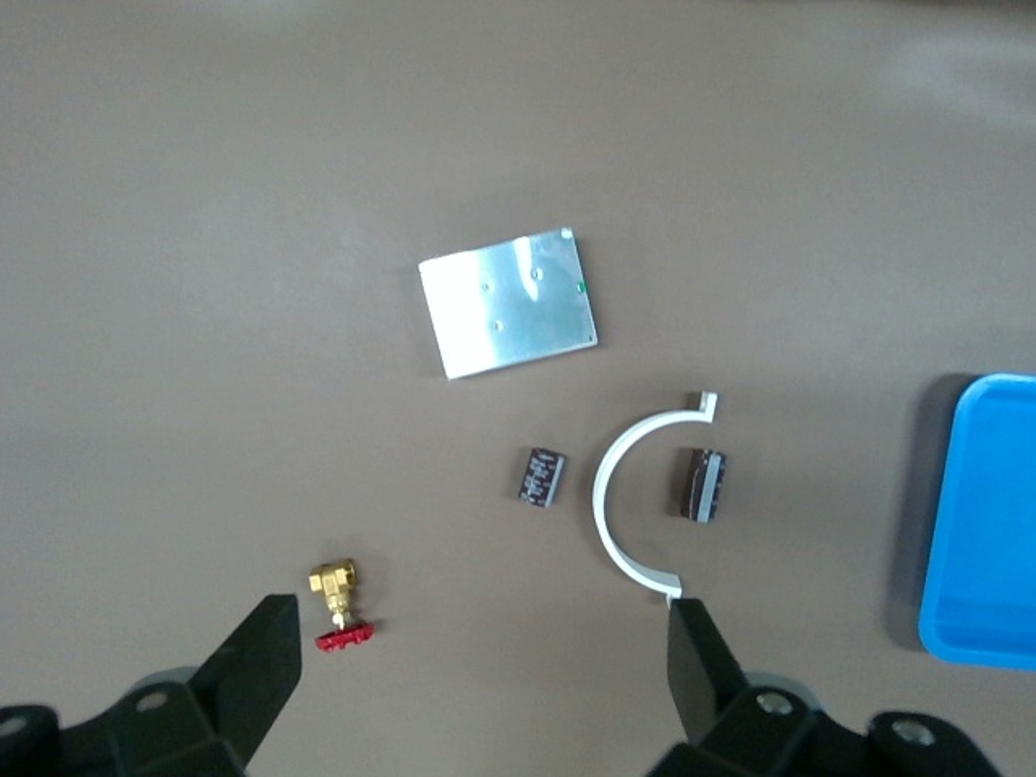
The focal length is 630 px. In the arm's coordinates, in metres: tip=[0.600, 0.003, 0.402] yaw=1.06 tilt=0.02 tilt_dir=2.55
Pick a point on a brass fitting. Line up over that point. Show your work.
Brass fitting: at (332, 578)
Spot straight below the gripper: (512, 434)
Offset right in the picture ≈ -0.166 m
Offset up in the picture ≈ -0.126 m
Picture right, in the arm's axes = (cos(yaw), sin(yaw)) = (cos(1.06), sin(1.06)) = (0.489, 0.872)
Picture up, in the arm's axes = (-sin(yaw), cos(yaw)) = (-0.872, 0.489)
Move = offset right × picture right + offset up × picture up = -0.166 × (0.489, 0.872) + (-0.126) × (-0.872, 0.489) = (0.029, -0.206) m
Target = tip + move = (0.600, 0.003) + (0.029, -0.206) = (0.629, -0.203) m
Distance to move = √(0.029² + (-0.206)²) = 0.208 m
Lined up before the move (within 0.02 m)? 0.208 ≥ 0.02, so no
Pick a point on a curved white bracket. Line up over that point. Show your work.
Curved white bracket: at (659, 581)
Spot straight below the gripper: (512, 434)
Offset right in the picture ≈ 0.129 m
Offset up in the picture ≈ -0.134 m
Picture right, in the arm's axes = (cos(yaw), sin(yaw)) = (cos(1.06), sin(1.06)) = (0.489, 0.872)
Picture up, in the arm's axes = (-sin(yaw), cos(yaw)) = (-0.872, 0.489)
Move = offset right × picture right + offset up × picture up = 0.129 × (0.489, 0.872) + (-0.134) × (-0.872, 0.489) = (0.180, 0.047) m
Target = tip + move = (0.600, 0.003) + (0.180, 0.047) = (0.780, 0.050) m
Distance to move = √(0.180² + 0.047²) = 0.186 m
Lined up before the move (within 0.02 m)? 0.186 ≥ 0.02, so no
